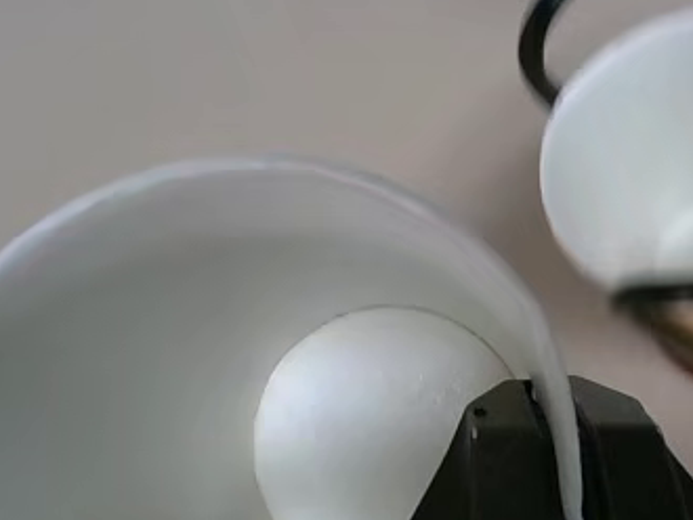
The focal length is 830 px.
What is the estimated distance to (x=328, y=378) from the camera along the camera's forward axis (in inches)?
5.40

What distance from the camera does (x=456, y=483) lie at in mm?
68

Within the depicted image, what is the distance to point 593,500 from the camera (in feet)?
0.21

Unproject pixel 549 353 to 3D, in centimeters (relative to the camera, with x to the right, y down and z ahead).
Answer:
(1.9, 0.9, 7.7)

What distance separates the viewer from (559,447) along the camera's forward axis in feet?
0.23

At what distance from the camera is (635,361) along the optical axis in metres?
0.28

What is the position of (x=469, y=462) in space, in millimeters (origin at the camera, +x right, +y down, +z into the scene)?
(10, 17, 69)

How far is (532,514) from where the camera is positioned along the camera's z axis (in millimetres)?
63

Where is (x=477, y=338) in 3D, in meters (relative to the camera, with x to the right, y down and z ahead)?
(0.020, 0.012, 0.126)

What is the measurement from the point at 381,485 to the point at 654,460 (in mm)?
72

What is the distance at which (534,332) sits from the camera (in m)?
0.08

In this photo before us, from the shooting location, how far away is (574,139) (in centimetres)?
20.4

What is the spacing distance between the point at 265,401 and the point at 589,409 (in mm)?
78

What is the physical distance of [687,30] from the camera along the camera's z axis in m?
0.19

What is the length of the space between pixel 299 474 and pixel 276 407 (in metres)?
0.01
